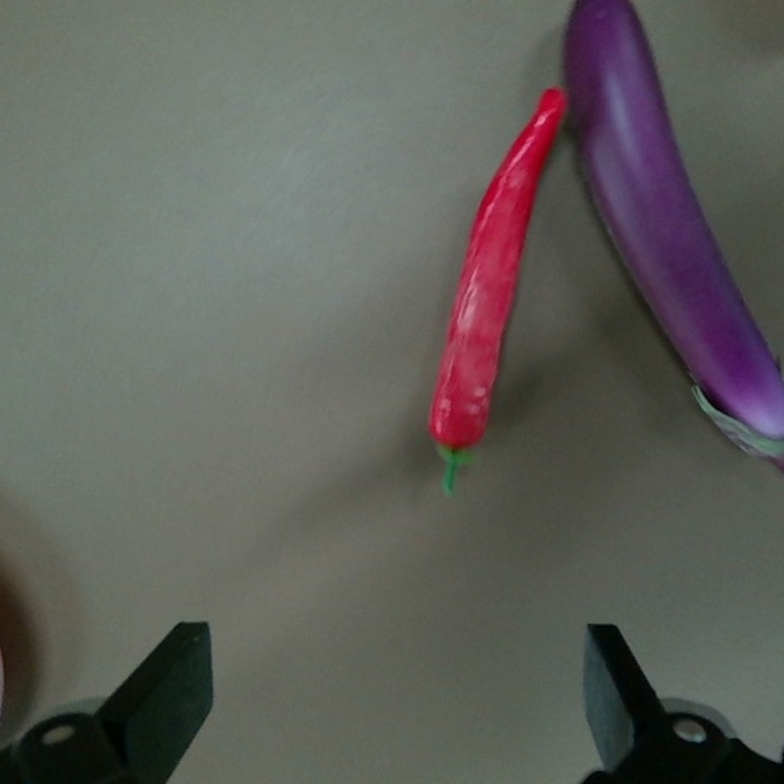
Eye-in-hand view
measured fingertip distance to the chili pepper at column 484, row 302: 16.6 cm
